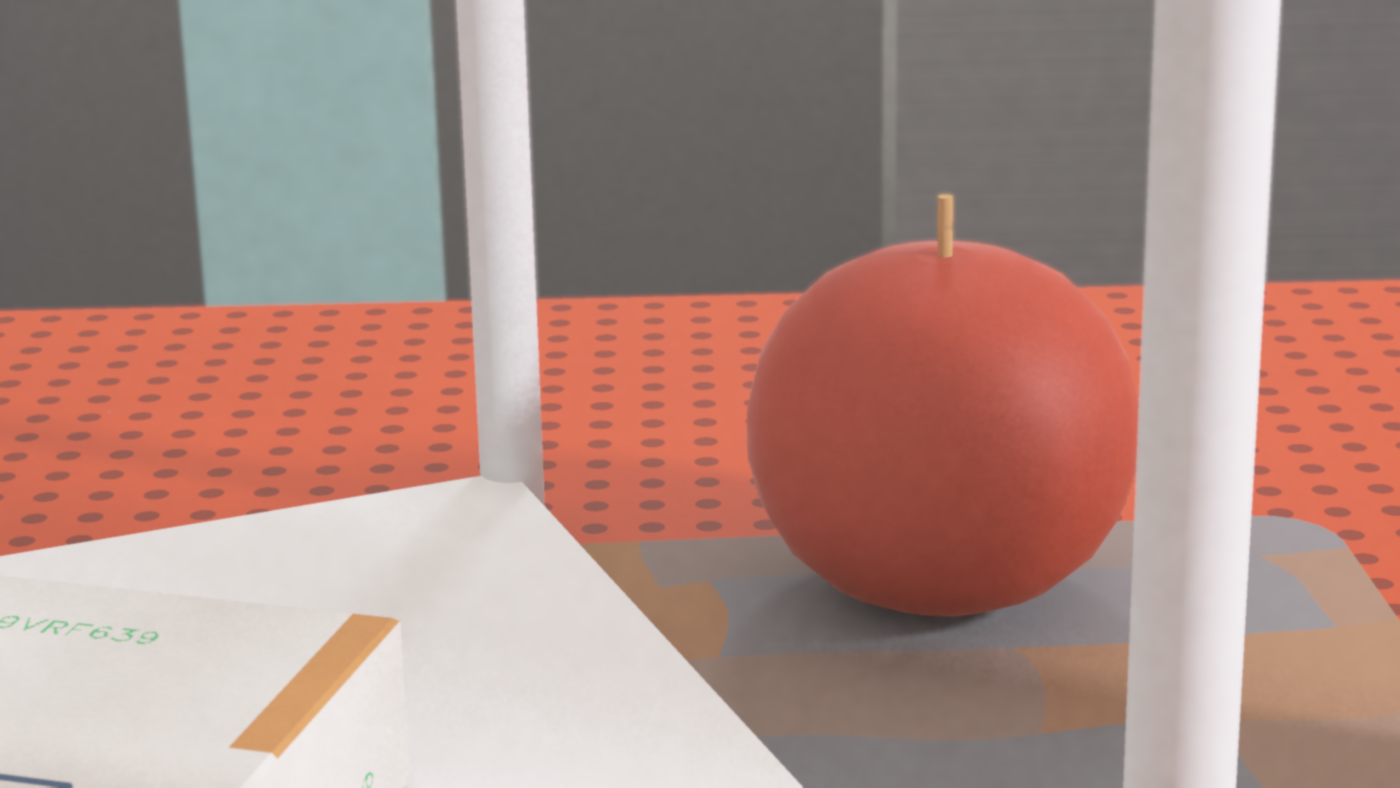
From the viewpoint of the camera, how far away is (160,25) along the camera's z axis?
15.193 ft

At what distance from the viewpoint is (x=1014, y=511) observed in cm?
43.8

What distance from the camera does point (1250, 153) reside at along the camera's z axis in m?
0.261

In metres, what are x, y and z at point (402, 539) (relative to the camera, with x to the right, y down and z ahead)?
(-0.052, 0.025, 0.479)

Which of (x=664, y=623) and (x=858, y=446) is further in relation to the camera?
(x=664, y=623)

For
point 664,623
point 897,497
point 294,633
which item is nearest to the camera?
point 294,633

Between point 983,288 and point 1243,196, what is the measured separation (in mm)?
184

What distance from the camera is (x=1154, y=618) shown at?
0.915 ft

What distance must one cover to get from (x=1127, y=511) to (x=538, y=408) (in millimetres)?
112

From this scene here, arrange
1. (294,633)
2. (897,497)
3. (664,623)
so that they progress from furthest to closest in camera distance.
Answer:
(664,623)
(897,497)
(294,633)

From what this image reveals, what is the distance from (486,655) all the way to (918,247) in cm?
10.1

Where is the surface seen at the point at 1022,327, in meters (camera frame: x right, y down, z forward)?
(0.052, -0.011, 0.441)

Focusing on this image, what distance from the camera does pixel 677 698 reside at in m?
0.420

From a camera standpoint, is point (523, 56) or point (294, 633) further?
point (523, 56)

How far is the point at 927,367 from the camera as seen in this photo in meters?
0.436

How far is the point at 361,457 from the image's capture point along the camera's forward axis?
544 mm

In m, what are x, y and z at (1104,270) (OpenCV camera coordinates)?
(0.454, -0.139, 3.072)

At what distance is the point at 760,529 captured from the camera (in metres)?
0.507

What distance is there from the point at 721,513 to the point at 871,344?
8.3cm

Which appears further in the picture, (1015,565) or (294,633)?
(1015,565)

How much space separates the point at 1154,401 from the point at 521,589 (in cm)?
20.4

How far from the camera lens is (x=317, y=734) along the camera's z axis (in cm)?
36.1

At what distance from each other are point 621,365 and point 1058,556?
0.166m
